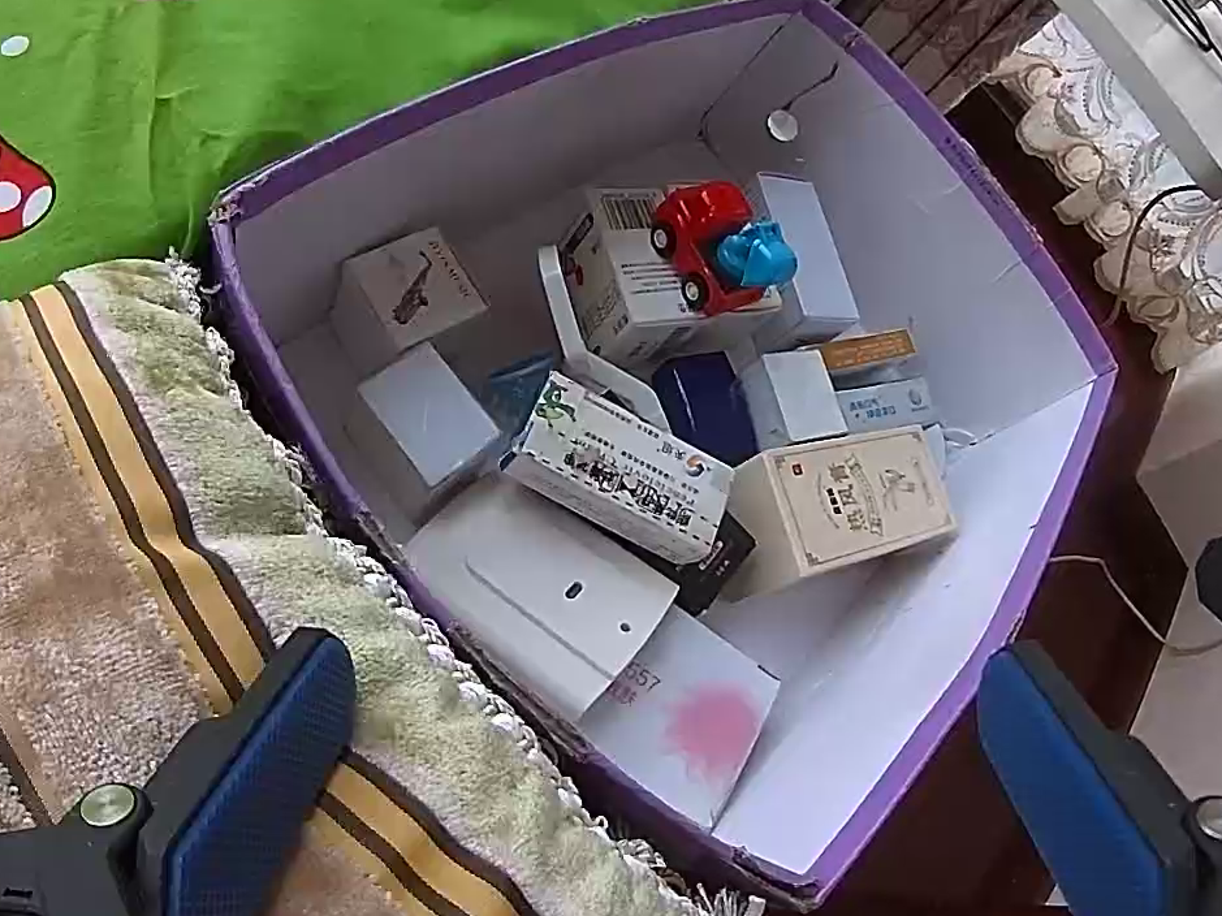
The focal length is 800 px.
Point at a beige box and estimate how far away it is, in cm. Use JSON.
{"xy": [833, 504], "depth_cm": 31.2}
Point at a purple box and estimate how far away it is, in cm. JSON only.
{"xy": [876, 656], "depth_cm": 30.1}
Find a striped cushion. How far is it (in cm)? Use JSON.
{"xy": [44, 545], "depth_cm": 8.6}
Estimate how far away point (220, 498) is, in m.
0.116
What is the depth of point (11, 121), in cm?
16.0
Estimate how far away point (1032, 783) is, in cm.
8.7
